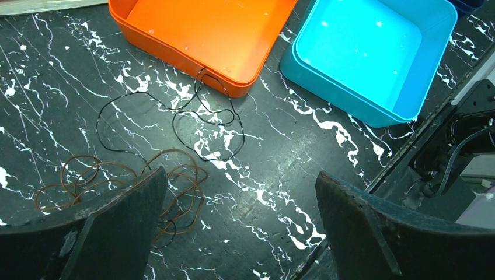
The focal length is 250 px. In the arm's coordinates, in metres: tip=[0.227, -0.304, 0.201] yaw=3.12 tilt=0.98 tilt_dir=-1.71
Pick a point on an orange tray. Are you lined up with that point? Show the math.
Orange tray: pixel (187, 61)
Going straight down, the gripper lands at: (216, 169)
Gap right in the picture ~ -0.039 m
Gap up in the picture ~ 0.125 m
Picture right, in the arm's axes = (cos(yaw), sin(yaw)) = (cos(3.12), sin(3.12)) = (-1.000, 0.022)
Picture up, in the arm's axes = (-sin(yaw), cos(yaw)) = (-0.022, -1.000)
Move = gap right * picture right + gap up * picture up = -0.039 * (-1.000, 0.022) + 0.125 * (-0.022, -1.000) = (0.036, -0.126) m
Goal = tip + move = (0.227, -0.304) + (0.036, -0.126) = (0.263, -0.430) m
Length of the move = sqrt(0.036**2 + (-0.126)**2) = 0.131 m
Lined up (within 0.02 m)? 0.131 >= 0.02, so no
